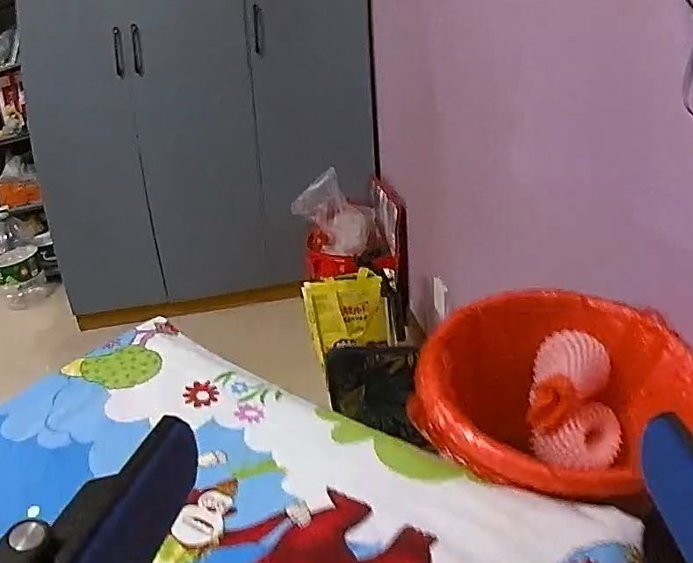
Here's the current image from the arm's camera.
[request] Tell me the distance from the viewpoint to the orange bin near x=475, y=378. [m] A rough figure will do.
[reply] 0.5 m.
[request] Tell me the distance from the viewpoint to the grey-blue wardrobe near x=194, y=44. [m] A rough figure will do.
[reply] 1.6 m.
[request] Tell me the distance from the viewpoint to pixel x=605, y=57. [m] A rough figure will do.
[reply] 0.5 m.
